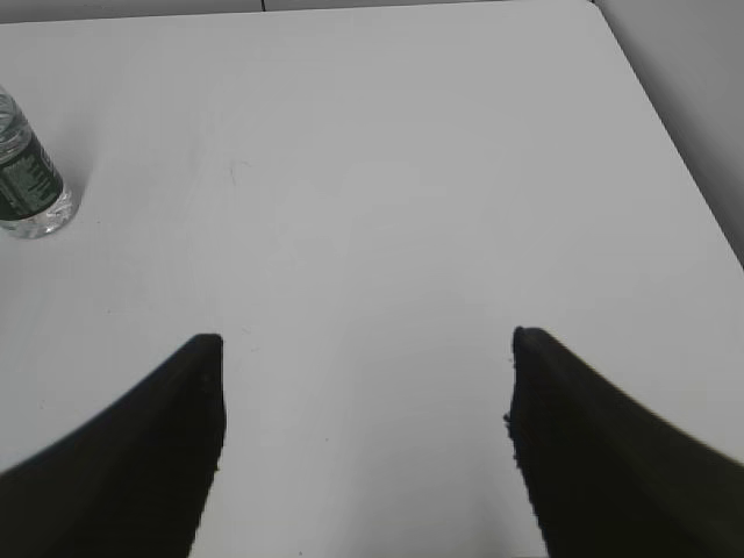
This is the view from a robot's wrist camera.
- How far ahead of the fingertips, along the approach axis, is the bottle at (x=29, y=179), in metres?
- About 0.296 metres
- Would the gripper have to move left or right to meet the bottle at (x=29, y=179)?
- Left
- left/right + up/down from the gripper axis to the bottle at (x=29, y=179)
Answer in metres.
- Left by 0.232 metres, then down by 0.044 metres
